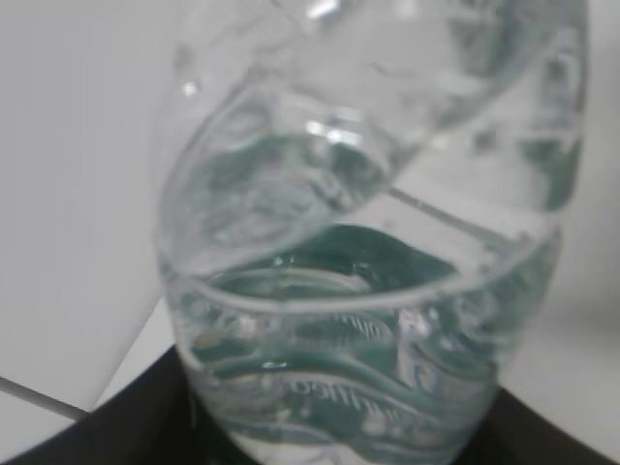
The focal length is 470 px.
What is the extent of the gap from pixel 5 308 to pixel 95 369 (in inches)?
3.09

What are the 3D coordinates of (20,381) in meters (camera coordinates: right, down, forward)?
(-0.218, 0.121, 0.357)

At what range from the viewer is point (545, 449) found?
69mm

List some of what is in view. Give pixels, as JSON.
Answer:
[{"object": "green label", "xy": [357, 387]}, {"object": "bottle", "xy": [373, 242]}]

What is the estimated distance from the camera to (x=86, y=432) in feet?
0.234

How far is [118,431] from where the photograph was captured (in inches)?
2.82

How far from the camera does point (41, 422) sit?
1.110 feet

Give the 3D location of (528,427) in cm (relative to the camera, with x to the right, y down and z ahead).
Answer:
(3.4, 3.3, 7.6)

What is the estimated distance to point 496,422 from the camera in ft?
0.252

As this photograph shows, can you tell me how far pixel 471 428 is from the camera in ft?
0.262

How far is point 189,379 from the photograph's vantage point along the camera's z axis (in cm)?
9.0

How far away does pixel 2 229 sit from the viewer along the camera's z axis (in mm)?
333
